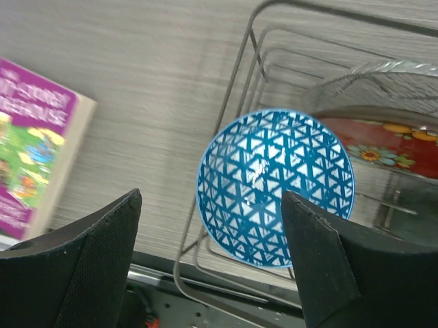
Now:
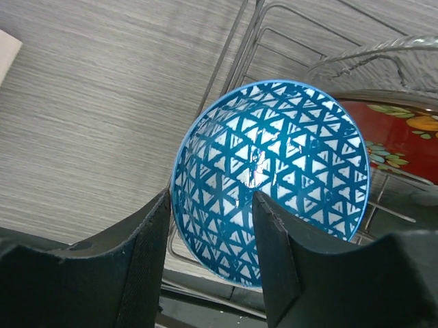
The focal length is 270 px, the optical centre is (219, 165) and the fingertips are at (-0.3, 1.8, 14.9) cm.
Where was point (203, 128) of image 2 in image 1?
[215, 150]
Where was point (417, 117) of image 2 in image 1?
[387, 124]
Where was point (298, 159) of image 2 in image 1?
[301, 167]
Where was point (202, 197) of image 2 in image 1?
[225, 201]
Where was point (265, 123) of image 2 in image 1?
[269, 141]
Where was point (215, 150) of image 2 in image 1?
[232, 165]
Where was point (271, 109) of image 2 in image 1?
[270, 130]
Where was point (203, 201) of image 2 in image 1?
[226, 204]
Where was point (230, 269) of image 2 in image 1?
[245, 253]
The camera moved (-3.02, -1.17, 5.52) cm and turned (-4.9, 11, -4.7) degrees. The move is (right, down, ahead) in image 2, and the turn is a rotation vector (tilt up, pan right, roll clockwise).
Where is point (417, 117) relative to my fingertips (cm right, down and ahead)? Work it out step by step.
Same point in image 1: (387, 124)
Lens distortion: small
Without the rotation = (387, 124) rotated by (4.9, -11, 4.7) degrees = (327, 116)
Disparity in x = 327 − 417 = -90 px
Pixels from centre = 327 − 219 = 108 px
Depth = (focal length × move right − pixels from centre × move ahead) / disparity = (270 × (-3.02) − 108 × 5.52) / (-90) = (-815.4 − 596.16) / (-90) = -1411.56 / (-90) = 15.7 cm
Right of the camera ≈ 11.7 cm
Down from the camera ≈ -2.9 cm
From the fingertips = (right, down, depth) − fingertips = (11.7, -2.9, 15.7) − (-0.3, 1.8, 14.9) = (12.0, -4.7, 0.8) cm
Between the fingers? no
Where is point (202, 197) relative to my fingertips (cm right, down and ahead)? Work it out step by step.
Same point in image 1: (225, 201)
Lens distortion: small
Without the rotation = (225, 201) rotated by (4.9, -11, 4.7) degrees = (171, 176)
Disparity in x = 171 − 202 = -31 px
Pixels from centre = 171 − 219 = -48 px
Depth = (focal length × move right − pixels from centre × move ahead) / disparity = (270 × (-3.02) − (-48) × 5.52) / (-31) = (-815.4 − (-264.96)) / (-31) = -550.44 / (-31) = 17.8 cm
Right of the camera = (x − centre x) × depth / focal length = (202 − 219) × 17.8 / 270 = -1.1 cm
Down from the camera = (y − centre y) × depth / focal length = (197 − 165) × 17.8 / 270 = 2.1 cm
From the fingertips = (right, down, depth) − fingertips = (-1.1, 2.1, 17.8) − (-0.3, 1.8, 14.9) = (-0.8, 0.3, 2.9) cm
Between the fingers? no
